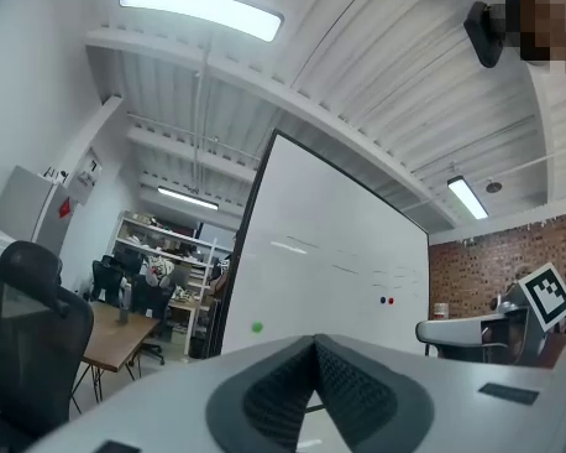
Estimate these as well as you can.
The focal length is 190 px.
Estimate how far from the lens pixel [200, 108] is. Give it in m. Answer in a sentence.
The estimated depth of pixel [200, 108] from the camera is 2.14 m.
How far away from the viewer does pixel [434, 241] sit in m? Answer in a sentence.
From the lens, pixel [434, 241] is about 3.19 m away.
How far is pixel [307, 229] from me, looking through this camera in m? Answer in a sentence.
Looking through the camera, pixel [307, 229] is about 0.63 m away.
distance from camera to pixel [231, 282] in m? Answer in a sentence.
Pixel [231, 282] lies at roughly 0.48 m from the camera.
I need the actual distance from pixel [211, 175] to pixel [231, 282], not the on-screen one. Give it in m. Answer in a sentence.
The direct distance between pixel [211, 175] and pixel [231, 282] works out to 3.62 m.
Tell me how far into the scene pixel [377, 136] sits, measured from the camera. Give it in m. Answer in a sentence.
The estimated depth of pixel [377, 136] from the camera is 1.97 m.
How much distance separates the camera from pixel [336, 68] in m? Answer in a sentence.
The camera is separated from pixel [336, 68] by 1.39 m.
